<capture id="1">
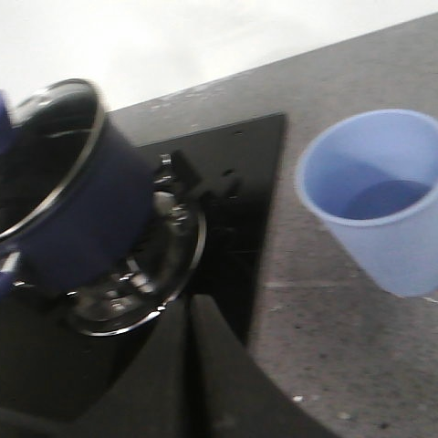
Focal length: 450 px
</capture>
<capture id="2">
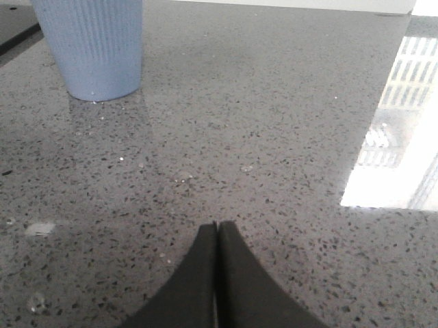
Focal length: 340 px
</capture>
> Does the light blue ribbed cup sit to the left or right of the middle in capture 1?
right
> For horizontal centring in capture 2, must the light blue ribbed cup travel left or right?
right
